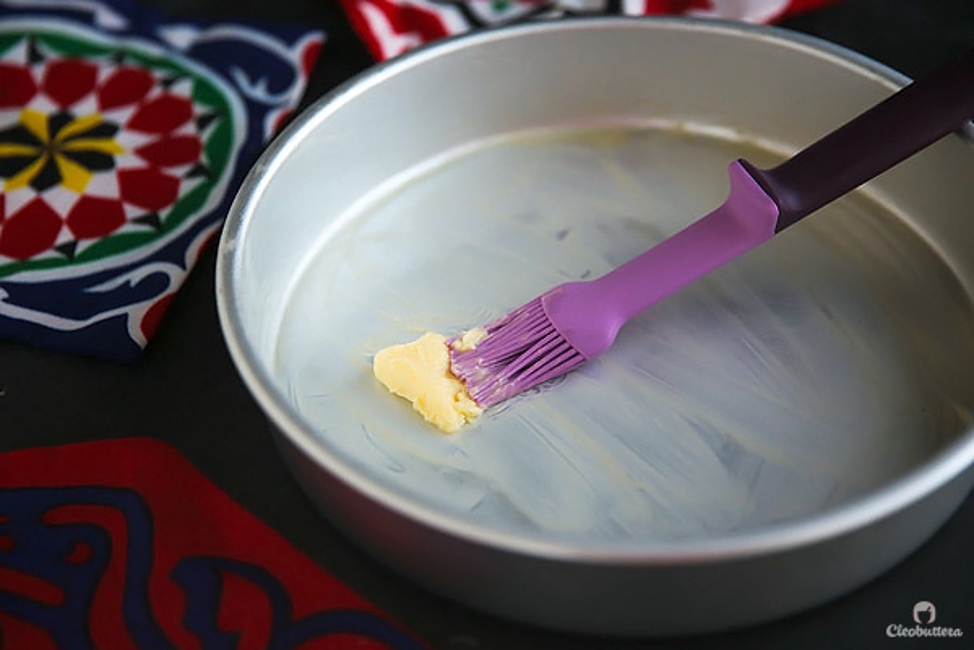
| the pat of butter located at (x=427, y=381) camera distance | 53.5 centimeters |
| the brush head located at (x=515, y=356) camera depth | 54.3 centimeters |
| point-to-point distance pixel (x=91, y=389)–the brush head located at (x=515, y=356) | 14.7 centimeters |
| pixel (x=181, y=556)–pixel (x=578, y=252) distance | 18.2 centimeters |
| pixel (x=91, y=389) distance from viewpoint | 56.7 centimeters |
| pixel (x=578, y=252) or pixel (x=181, y=556) farther away | pixel (x=578, y=252) |
